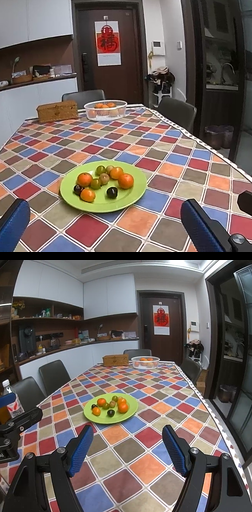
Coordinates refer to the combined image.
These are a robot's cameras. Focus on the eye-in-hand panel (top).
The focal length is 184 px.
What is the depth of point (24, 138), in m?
0.885
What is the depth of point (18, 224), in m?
0.094
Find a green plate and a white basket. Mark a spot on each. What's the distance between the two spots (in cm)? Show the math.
Green plate: at (131, 199), depth: about 40.0 cm
White basket: at (105, 110), depth: about 98.1 cm
Offset in the image plane: about 32.5 cm
Depth offset = 98.1 - 40.0 = 58.1 cm
Distance = sqrt(offset in the image plane^2 + depth offset^2) = sqrt(32.5^2 + 58.1^2) = 66.6 cm
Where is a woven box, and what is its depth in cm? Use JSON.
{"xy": [57, 111], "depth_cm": 109.3}
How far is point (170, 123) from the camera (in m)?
0.905
